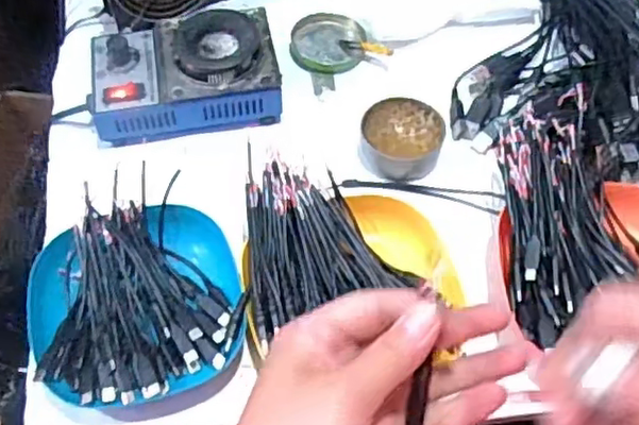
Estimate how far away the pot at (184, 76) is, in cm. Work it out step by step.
Opposite edges: (88, 96), (279, 68)
Physical span ≈ 15.6 cm
Span in the image = √((279 − 88)² + (96 − 68)²) = 193 px
Focal length ≈ 680 px
Distance from the camera = focal length × physical span / span in the image = 680 × 15.6 / 193 = 55.0 cm
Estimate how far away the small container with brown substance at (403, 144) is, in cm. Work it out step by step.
Opposite edges: (360, 133), (446, 133)
Physical span ≈ 6.7 cm
Span in the image = 446 − 360 = 86 px
Distance from the camera = focal length × physical span / span in the image = 680 × 6.7 / 86 = 53.0 cm
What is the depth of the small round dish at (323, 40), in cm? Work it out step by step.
Opposite edges: (290, 38), (366, 38)
Physical span ≈ 6.8 cm
Span in the image = 366 − 290 = 76 px
Distance from the camera = focal length × physical span / span in the image = 680 × 6.8 / 76 = 60.8 cm
